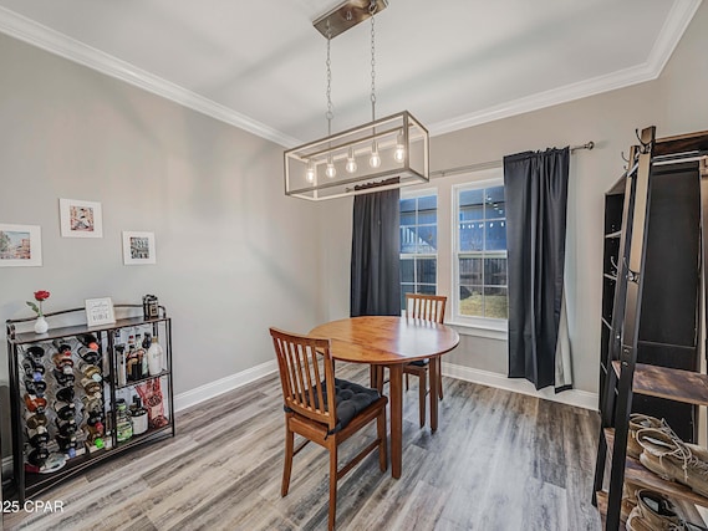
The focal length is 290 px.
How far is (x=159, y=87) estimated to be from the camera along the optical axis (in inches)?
105

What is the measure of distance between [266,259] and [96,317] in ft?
5.43

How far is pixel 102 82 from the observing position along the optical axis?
2395 mm

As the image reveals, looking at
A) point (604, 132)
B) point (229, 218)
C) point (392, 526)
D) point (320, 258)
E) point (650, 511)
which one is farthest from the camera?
point (320, 258)

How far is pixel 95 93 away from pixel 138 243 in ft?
3.79

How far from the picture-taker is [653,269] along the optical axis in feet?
5.48

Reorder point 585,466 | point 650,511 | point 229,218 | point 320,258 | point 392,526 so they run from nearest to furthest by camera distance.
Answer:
1. point 650,511
2. point 392,526
3. point 585,466
4. point 229,218
5. point 320,258

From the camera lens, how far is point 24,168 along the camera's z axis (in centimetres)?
209

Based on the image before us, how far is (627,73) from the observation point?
2.25 metres

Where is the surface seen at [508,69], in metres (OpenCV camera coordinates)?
(1.27, -1.61, 2.31)

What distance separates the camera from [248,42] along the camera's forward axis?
2147 millimetres

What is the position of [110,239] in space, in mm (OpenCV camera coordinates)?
(-1915, -208, 2449)

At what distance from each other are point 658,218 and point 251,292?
355 centimetres

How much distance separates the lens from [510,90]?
2.60 m

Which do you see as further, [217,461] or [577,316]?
[577,316]

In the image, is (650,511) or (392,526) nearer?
(650,511)

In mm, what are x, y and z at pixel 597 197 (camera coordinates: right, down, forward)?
(2153, -603, 2434)

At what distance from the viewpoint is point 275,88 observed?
8.98ft

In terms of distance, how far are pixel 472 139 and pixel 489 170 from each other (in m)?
0.40

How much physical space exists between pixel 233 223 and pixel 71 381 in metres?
1.80

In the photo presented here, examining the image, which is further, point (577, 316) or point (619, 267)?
point (577, 316)

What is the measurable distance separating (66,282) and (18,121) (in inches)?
43.1

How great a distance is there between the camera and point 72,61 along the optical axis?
2254 mm
